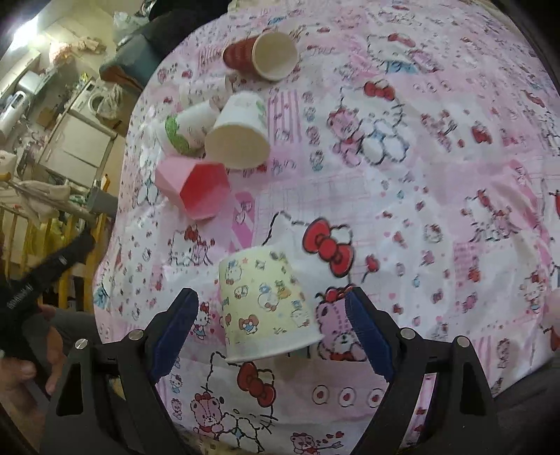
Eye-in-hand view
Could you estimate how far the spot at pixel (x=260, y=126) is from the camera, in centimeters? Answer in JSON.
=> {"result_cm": 19.8}
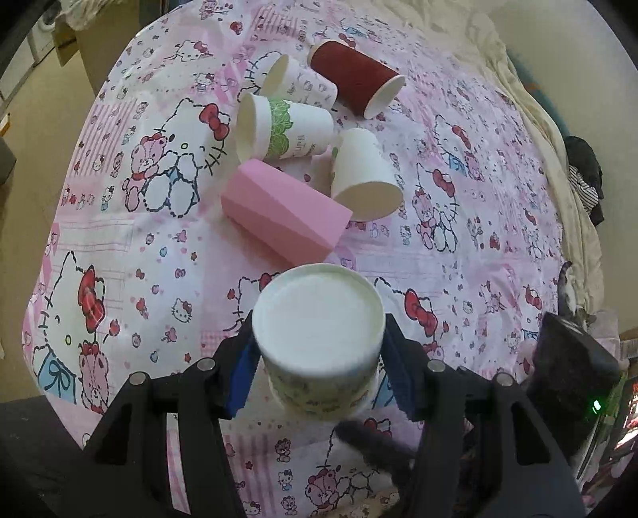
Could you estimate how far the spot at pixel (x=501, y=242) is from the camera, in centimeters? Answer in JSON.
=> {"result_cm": 35.4}
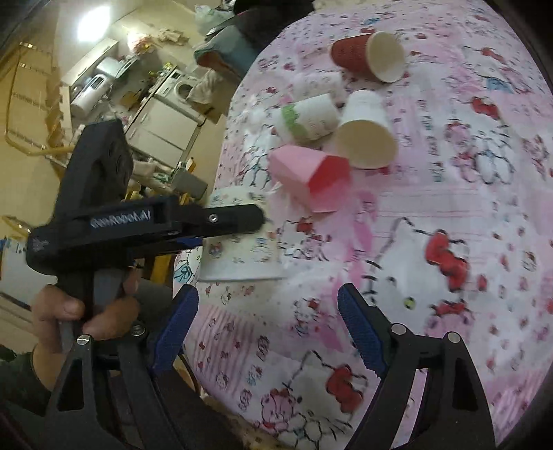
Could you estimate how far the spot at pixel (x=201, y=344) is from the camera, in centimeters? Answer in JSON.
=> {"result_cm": 24.1}
